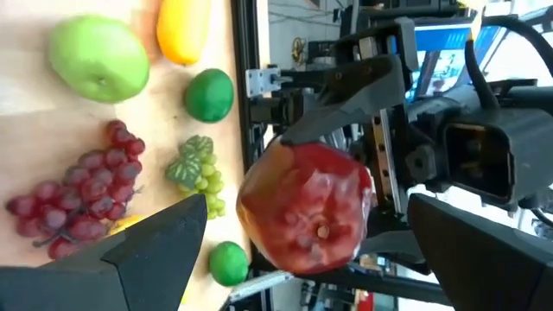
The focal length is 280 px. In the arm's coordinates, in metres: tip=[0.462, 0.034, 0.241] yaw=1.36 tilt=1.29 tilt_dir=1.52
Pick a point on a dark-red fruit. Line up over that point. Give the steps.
Dark-red fruit: at (22, 206)
Where the gripper would land: left of the picture
Gap right in the picture: about 0.033 m
Gap up in the picture: about -0.036 m
Picture right, in the arm's axes = (cos(yaw), sin(yaw)) = (cos(1.36), sin(1.36)) = (0.209, 0.978)
Picture up, in the arm's axes = (-sin(yaw), cos(yaw)) = (-0.978, 0.209)
Move = gap right * picture right + gap up * picture up = 0.033 * (0.209, 0.978) + (-0.036) * (-0.978, 0.209) = (0.042, 0.025) m
Target = tip + move = (0.462, 0.034) + (0.042, 0.025) = (0.504, 0.059) m
Distance to move = sqrt(0.042^2 + 0.025^2) = 0.049 m
Already lined up (within 0.02 m)? 0.049 >= 0.02, so no
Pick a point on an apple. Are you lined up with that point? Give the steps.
Apple: at (97, 52)
Where the gripper would land: left of the picture
Gap right in the picture: about 0.074 m
Gap up in the picture: about 0.080 m
Picture right, in the arm's axes = (cos(yaw), sin(yaw)) = (cos(1.36), sin(1.36)) = (0.209, 0.978)
Picture up, in the arm's axes = (-sin(yaw), cos(yaw)) = (-0.978, 0.209)
Move = gap right * picture right + gap up * picture up = 0.074 * (0.209, 0.978) + 0.080 * (-0.978, 0.209) = (-0.063, 0.089) m
Target = tip + move = (0.462, 0.034) + (-0.063, 0.089) = (0.399, 0.123) m
Distance to move = sqrt((-0.063)^2 + 0.089^2) = 0.109 m
Lined up (within 0.02 m)? 0.109 >= 0.02, so no
